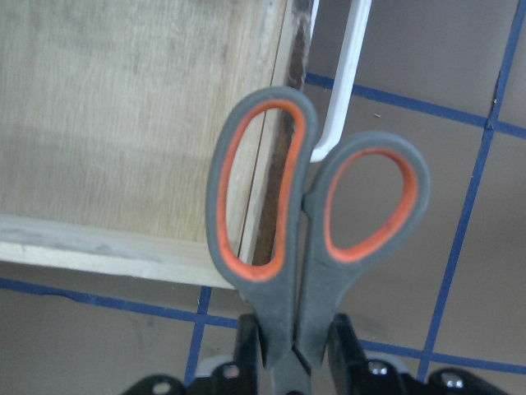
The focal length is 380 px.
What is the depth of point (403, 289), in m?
0.395
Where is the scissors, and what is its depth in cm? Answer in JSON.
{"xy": [294, 325], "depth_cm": 14.7}
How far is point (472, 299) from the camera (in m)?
0.404
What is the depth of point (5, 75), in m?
0.296
